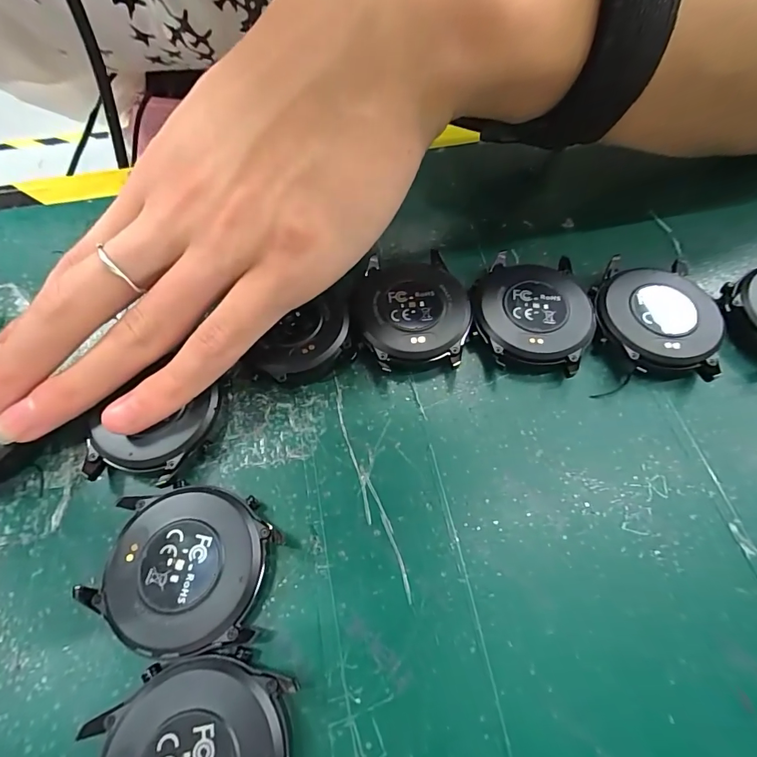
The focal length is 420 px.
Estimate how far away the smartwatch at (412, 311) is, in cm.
16.2
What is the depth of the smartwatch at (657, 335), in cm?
15.8
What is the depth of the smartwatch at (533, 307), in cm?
16.2
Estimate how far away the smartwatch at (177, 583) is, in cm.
12.3
